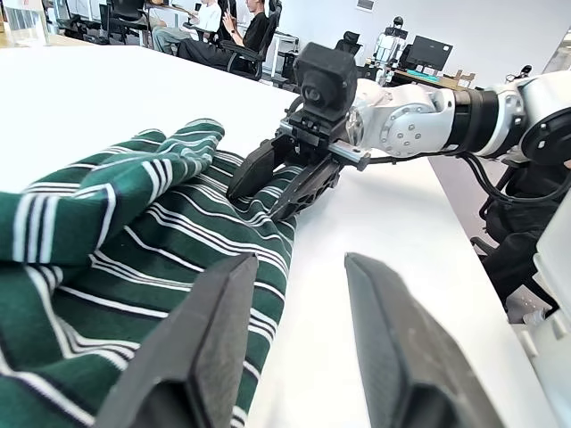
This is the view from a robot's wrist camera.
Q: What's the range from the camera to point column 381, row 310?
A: 65 mm
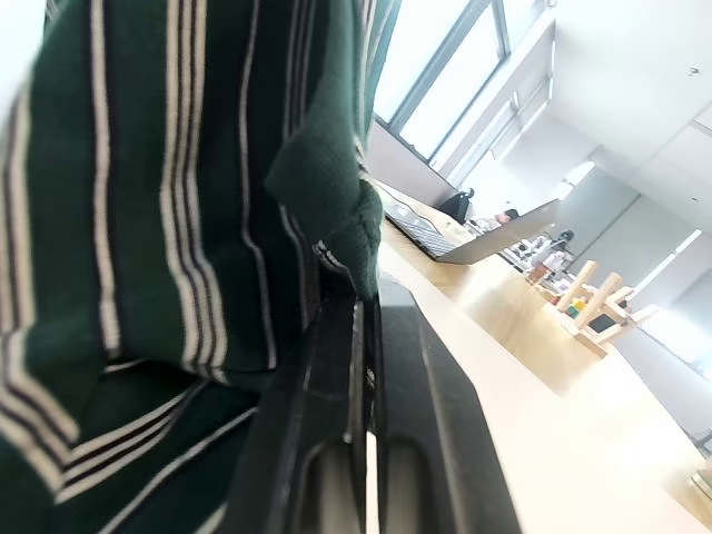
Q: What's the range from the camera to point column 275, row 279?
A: 91 mm
